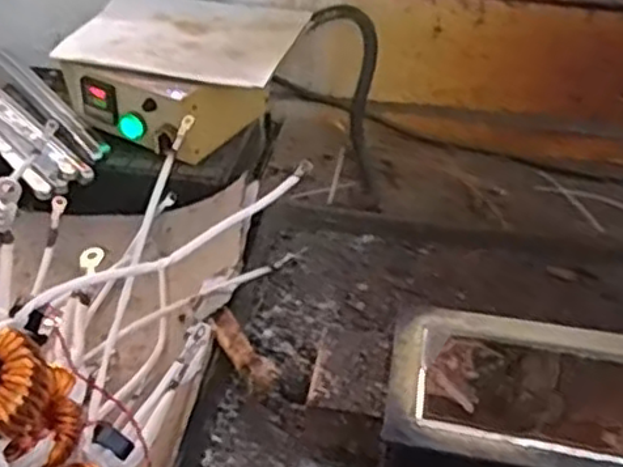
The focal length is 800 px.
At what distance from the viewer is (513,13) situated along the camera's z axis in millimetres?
974

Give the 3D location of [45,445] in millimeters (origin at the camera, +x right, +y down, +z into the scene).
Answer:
(-191, 153, 564)

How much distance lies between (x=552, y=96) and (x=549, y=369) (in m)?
0.51

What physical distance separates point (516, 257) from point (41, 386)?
504mm

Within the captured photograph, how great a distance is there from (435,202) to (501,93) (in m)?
0.21

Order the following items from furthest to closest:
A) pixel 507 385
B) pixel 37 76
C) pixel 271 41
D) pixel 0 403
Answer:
pixel 37 76 > pixel 271 41 > pixel 507 385 > pixel 0 403

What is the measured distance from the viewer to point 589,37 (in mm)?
977

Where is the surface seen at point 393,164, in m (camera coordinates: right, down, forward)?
(0.099, -0.085, 0.995)

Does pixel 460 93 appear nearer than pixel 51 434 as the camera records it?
No

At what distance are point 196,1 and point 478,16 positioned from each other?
0.35 metres

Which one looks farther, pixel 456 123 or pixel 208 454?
pixel 456 123

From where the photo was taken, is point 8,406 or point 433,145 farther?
point 433,145

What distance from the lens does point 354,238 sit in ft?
2.84

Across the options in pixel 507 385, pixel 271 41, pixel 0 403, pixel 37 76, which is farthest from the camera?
pixel 37 76

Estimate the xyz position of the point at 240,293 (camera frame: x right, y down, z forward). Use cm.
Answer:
(-7.0, 5.9, 78.2)

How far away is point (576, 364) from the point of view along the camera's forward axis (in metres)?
0.63

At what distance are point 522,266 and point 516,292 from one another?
0.04 m

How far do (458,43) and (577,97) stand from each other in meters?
0.16

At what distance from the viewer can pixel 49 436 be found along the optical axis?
568 millimetres

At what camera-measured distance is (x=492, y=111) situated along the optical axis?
42.03 inches

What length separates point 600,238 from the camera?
89.9cm

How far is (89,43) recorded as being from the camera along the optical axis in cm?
92.0

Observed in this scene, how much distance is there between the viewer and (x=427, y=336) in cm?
63.5
